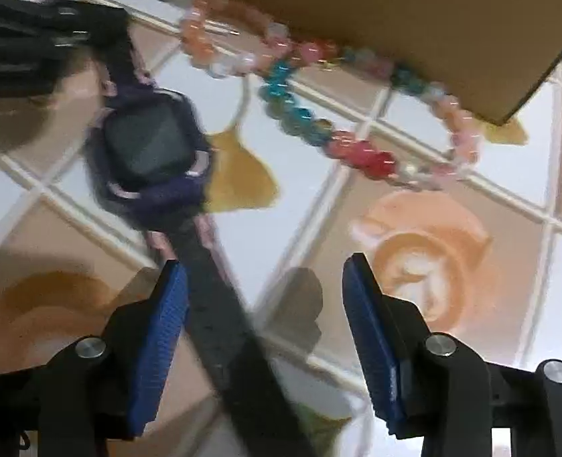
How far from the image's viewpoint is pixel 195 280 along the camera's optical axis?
5.60 inches

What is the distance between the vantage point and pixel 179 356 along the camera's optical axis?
0.434 feet

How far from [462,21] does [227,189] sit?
11.6 centimetres

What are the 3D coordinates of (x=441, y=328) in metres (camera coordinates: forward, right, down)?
(0.144, 0.060, 0.039)

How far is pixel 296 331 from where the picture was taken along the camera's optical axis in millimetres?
140

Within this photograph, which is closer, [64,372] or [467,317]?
[64,372]

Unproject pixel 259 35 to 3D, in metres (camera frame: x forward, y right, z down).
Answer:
(0.183, -0.010, -0.092)

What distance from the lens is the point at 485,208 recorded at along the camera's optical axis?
165 millimetres

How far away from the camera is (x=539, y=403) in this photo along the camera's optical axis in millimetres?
67

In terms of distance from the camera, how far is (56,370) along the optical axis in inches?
2.79

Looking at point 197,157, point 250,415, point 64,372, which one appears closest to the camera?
point 64,372

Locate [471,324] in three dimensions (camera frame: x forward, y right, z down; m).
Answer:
(0.146, 0.074, 0.039)

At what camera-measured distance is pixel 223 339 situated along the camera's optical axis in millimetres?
136

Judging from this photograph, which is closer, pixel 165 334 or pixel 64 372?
pixel 64 372

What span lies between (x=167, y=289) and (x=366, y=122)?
0.117 meters

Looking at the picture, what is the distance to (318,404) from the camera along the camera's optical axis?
13.1cm

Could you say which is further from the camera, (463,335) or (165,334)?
(463,335)

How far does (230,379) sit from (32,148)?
0.126m

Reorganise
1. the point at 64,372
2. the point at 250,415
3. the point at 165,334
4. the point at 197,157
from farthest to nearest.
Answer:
the point at 197,157 → the point at 250,415 → the point at 165,334 → the point at 64,372

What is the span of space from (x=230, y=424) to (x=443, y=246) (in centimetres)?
10.4

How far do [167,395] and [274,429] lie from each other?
1.46 inches

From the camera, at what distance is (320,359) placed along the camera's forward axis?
5.40 inches

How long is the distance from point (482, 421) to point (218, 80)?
165mm
